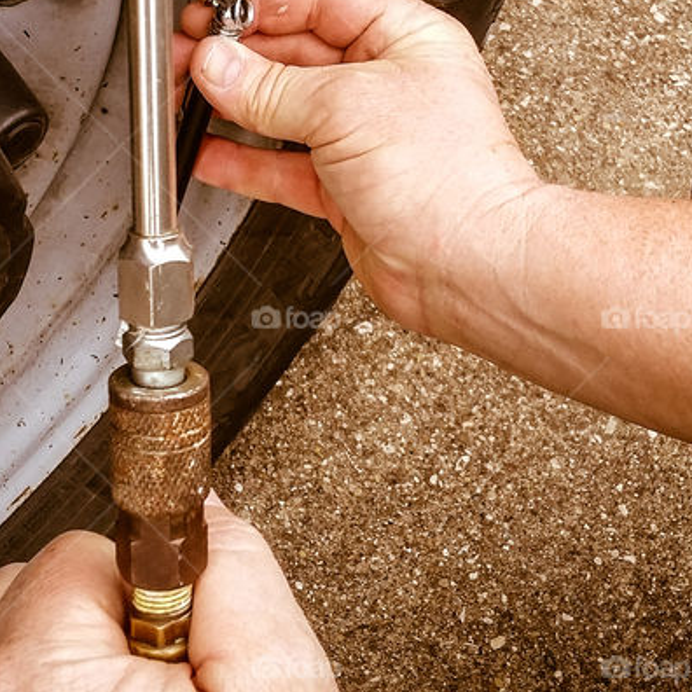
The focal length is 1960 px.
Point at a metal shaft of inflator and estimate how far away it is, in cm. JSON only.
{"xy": [152, 249], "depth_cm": 46.8}
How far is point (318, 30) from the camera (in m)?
0.61
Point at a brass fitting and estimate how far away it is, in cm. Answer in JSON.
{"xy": [159, 502], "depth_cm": 45.8}
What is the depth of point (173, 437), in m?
0.46
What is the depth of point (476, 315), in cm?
56.0
